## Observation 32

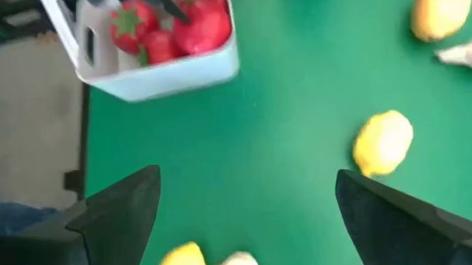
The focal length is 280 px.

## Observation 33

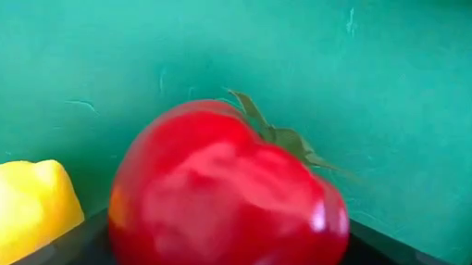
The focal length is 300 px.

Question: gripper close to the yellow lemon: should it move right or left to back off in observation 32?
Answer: Left

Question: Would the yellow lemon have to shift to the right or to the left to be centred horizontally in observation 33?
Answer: Right

